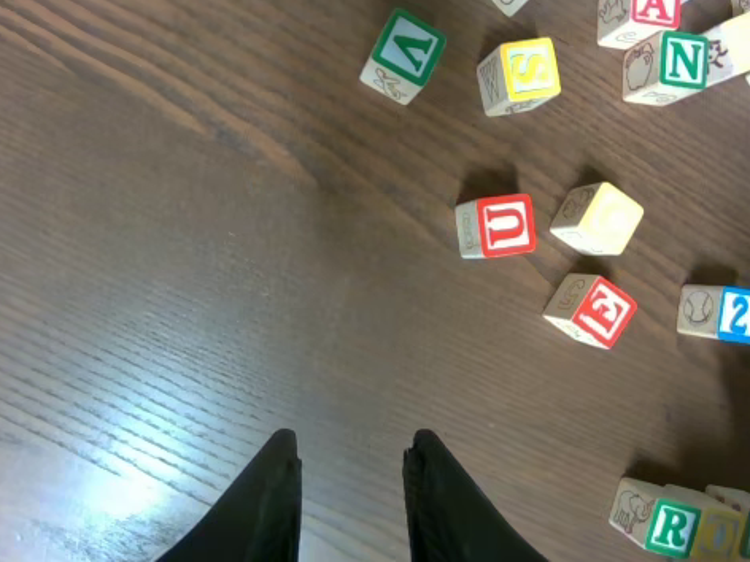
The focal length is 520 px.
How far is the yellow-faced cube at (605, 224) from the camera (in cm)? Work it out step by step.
True size ≈ 4.0 cm
Edges: (565, 199), (629, 239)
Size in the image = √((629 − 565)² + (239 − 199)²) = 75 px
Depth = focal length × true size ÷ size in the image = 520 × 4.0 ÷ 75 = 27.7 cm
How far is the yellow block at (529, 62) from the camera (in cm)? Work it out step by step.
True size ≈ 2.9 cm
Edges: (527, 42), (535, 98)
Size in the image = √((535 − 527)² + (98 − 42)²) = 57 px
Depth = focal length × true size ÷ size in the image = 520 × 2.9 ÷ 57 = 26.5 cm
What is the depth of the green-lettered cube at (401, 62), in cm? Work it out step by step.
True size ≈ 4.0 cm
Edges: (384, 95), (423, 22)
Size in the image = √((423 − 384)² + (95 − 22)²) = 83 px
Depth = focal length × true size ÷ size in the image = 520 × 4.0 ÷ 83 = 25.1 cm
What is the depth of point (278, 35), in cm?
27.4
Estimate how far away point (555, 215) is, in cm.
30.1
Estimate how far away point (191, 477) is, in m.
0.273
